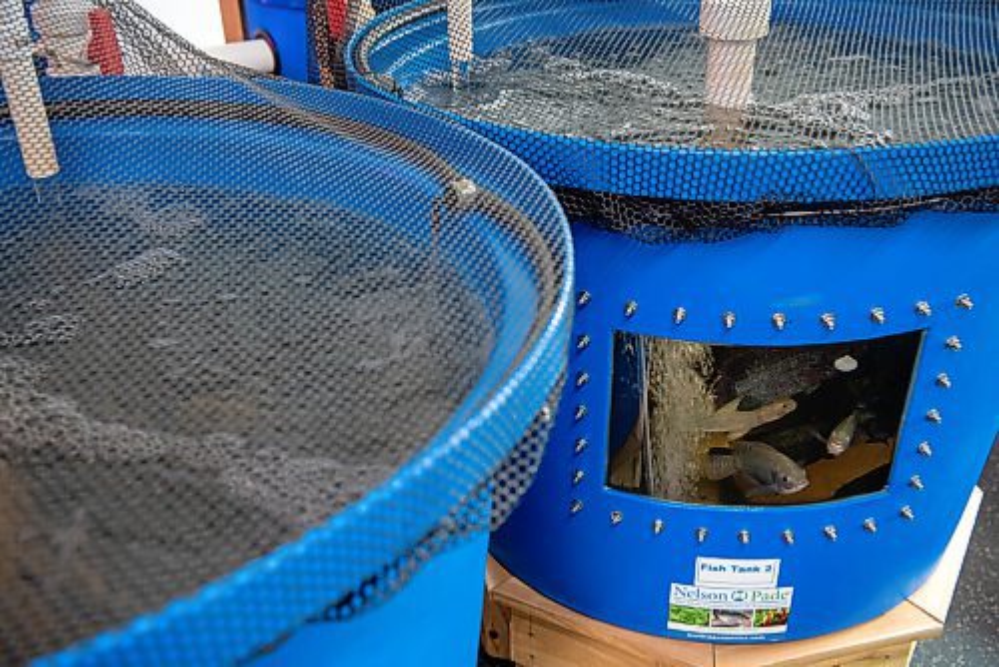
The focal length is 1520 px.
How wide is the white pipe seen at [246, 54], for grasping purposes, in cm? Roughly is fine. 7 cm.
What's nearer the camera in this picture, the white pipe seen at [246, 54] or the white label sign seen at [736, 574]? The white label sign.
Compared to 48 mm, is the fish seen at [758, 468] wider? Yes.
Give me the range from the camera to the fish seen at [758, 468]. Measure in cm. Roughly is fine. 263 cm.
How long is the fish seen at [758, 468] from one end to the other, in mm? 177 mm.
